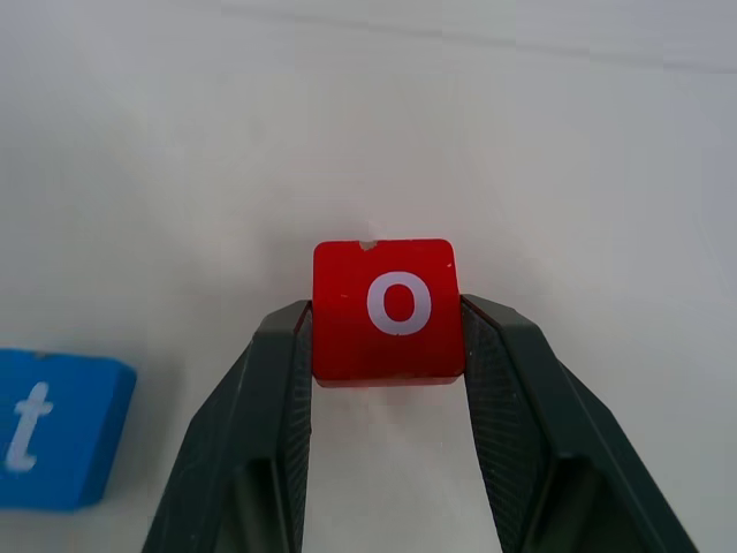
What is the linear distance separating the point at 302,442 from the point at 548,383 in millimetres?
39

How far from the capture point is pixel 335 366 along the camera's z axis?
0.307 ft

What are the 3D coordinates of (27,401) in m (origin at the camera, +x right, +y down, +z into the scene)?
(-0.076, 0.028, 0.101)

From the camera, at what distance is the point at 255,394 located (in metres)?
0.065

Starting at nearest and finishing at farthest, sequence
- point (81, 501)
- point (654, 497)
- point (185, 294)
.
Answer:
point (654, 497) → point (81, 501) → point (185, 294)

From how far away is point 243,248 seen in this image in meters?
0.139

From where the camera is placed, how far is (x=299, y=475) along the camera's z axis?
0.228ft

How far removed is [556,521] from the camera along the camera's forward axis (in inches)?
2.44

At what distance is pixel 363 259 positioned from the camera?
0.101 m

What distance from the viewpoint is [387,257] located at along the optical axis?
0.331ft

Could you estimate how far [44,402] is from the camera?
10.1 centimetres

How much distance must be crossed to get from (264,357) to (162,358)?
0.066 m

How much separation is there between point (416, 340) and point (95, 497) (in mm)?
81

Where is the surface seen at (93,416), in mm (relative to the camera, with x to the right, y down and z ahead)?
(-60, 32, 101)

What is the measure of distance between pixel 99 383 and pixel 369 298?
0.066 metres

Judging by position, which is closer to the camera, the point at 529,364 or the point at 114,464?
the point at 529,364

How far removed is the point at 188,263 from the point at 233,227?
0.018 meters

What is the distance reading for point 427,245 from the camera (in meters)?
0.102

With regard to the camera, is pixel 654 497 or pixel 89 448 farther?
pixel 89 448

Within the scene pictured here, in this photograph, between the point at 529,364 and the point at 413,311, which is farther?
the point at 413,311

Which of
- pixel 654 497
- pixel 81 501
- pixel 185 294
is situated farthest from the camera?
pixel 185 294

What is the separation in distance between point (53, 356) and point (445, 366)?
0.090 metres

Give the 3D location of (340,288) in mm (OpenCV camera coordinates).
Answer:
(-5, 3, 99)
